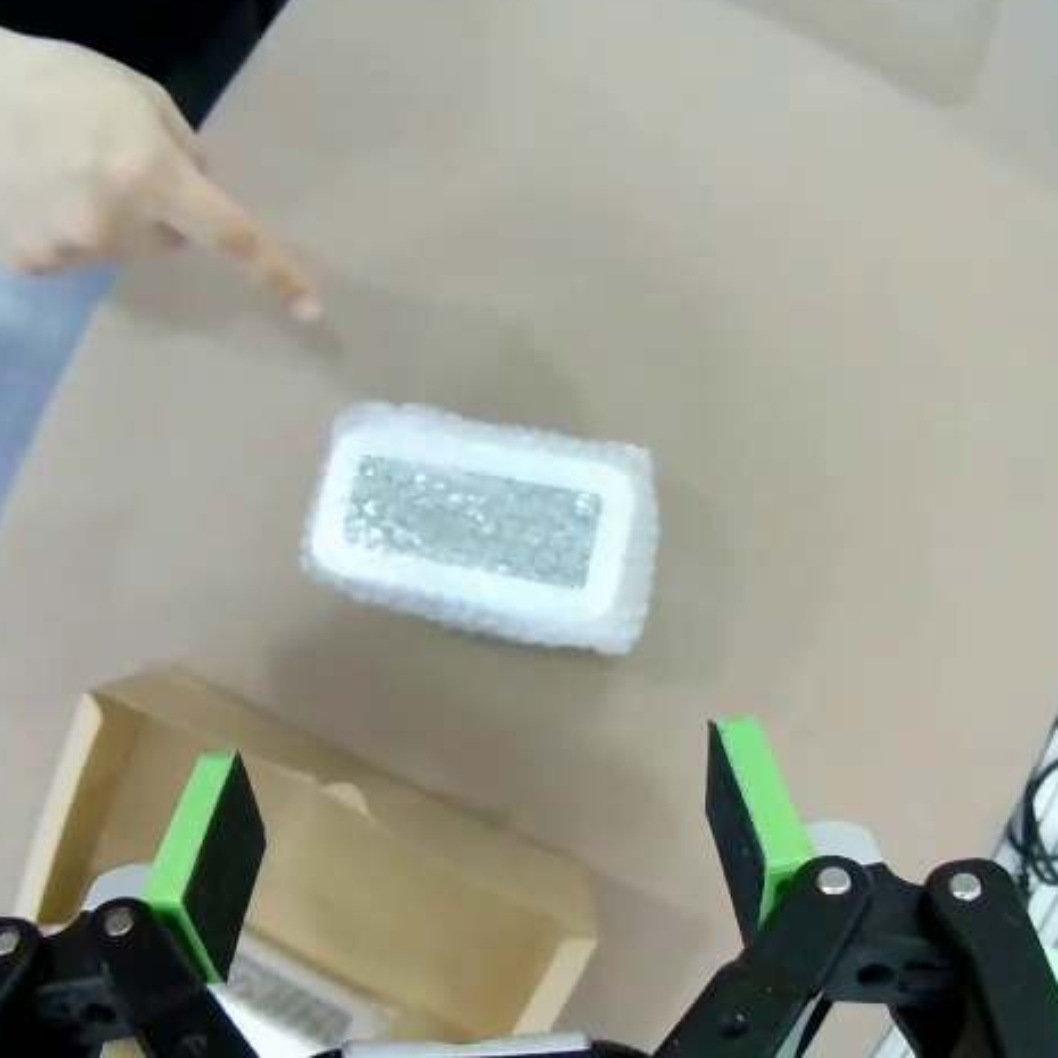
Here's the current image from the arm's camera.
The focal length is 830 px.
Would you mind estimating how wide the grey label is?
41 mm

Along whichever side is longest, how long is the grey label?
106 mm

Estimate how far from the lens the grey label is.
348 mm

